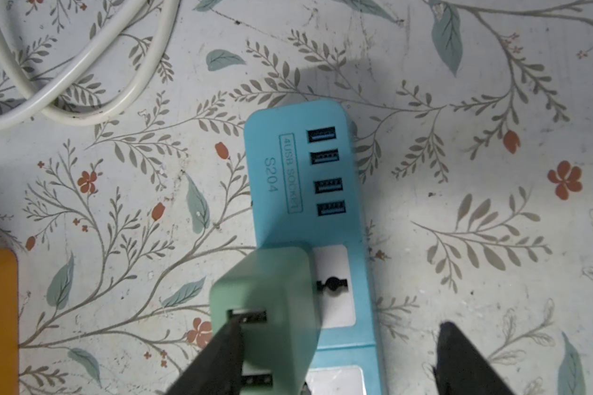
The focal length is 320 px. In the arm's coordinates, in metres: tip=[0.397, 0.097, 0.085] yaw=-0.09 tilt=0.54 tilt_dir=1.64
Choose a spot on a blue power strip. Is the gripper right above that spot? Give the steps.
Blue power strip: pixel (306, 187)
Spot straight below the gripper: (355, 290)
Error right in the picture ≈ -0.023 m
Error up in the picture ≈ 0.042 m
Picture right, in the arm's axes = (cos(yaw), sin(yaw)) = (cos(-0.09), sin(-0.09)) = (0.996, -0.090)
Picture up, in the arm's axes = (-sin(yaw), cos(yaw)) = (0.090, 0.996)
Move = error right · picture right + error up · picture up = -0.023 · (0.996, -0.090) + 0.042 · (0.090, 0.996) = (-0.019, 0.044) m
Target = tip + move = (0.397, 0.097) + (-0.019, 0.044) = (0.378, 0.141) m
Distance to move = √((-0.019)² + 0.044²) = 0.048 m
Lined up (within 0.02 m)? 0.048 ≥ 0.02, so no
